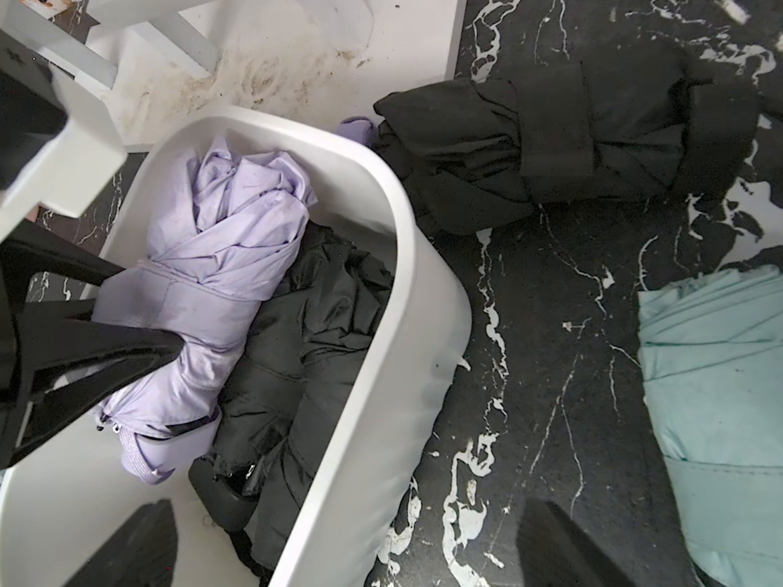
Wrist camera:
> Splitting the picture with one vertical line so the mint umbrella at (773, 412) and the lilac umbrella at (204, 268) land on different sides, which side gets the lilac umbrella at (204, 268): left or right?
left
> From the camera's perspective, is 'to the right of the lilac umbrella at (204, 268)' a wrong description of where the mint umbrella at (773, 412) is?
no
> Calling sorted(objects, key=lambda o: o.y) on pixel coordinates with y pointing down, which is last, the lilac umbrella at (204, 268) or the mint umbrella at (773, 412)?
the mint umbrella
